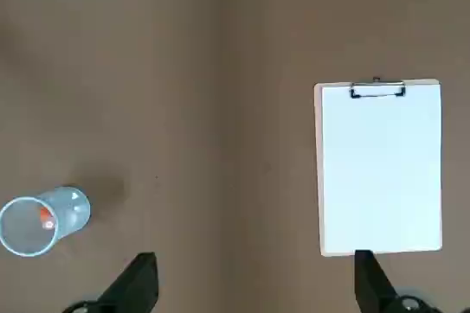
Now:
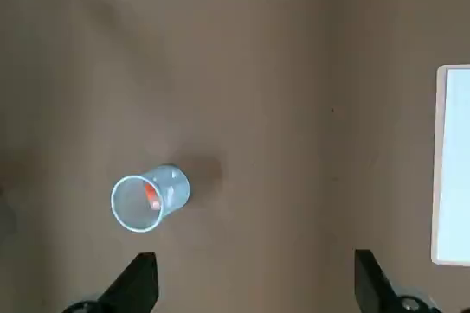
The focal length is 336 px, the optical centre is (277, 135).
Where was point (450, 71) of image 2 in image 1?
[324, 88]
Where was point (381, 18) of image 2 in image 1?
[265, 43]
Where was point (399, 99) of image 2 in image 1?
[284, 113]
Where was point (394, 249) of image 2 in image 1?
[288, 247]
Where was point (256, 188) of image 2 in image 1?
[159, 201]
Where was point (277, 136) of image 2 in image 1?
[177, 150]
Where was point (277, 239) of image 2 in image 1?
[181, 250]
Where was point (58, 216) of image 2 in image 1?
out of view
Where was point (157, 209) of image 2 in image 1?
[51, 230]
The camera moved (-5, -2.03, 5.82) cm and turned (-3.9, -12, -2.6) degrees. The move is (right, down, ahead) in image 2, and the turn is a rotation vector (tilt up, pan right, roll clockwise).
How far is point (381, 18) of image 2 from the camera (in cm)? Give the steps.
Same point in image 1: (265, 43)
Lens distortion: small
With the camera's turn undone = (265, 43) rotated by (3.9, 12, 2.6) degrees = (341, 17)
Parallax in x = 341 - 381 = -40 px
Pixels from centre = 341 - 277 = 64 px
Depth = (focal length × move right - pixels from centre × move ahead) / parallax = (336 × (-5) - 64 × 5.82) / (-40) = (-1680 - 372.48) / (-40) = -2052.48 / (-40) = 51.3 cm
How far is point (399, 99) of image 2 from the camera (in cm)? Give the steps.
Same point in image 1: (284, 113)
Lens distortion: small
With the camera's turn undone = (284, 113) rotated by (3.9, 12, 2.6) degrees = (358, 91)
Parallax in x = 358 - 399 = -41 px
Pixels from centre = 358 - 277 = 81 px
Depth = (focal length × move right - pixels from centre × move ahead) / parallax = (336 × (-5) - 81 × 5.82) / (-41) = (-1680 - 471.42) / (-41) = -2151.42 / (-41) = 52.5 cm
